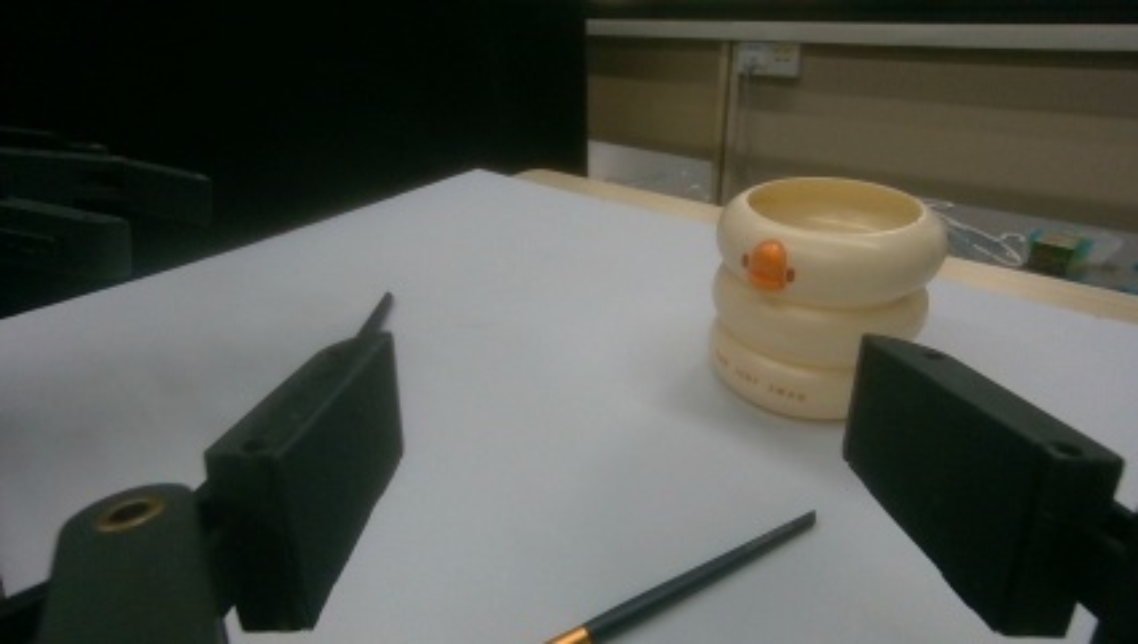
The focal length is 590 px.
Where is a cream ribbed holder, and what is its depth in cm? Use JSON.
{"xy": [830, 242], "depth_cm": 24.6}
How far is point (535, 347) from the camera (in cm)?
36.7
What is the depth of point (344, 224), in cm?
56.5
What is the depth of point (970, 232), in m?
1.98
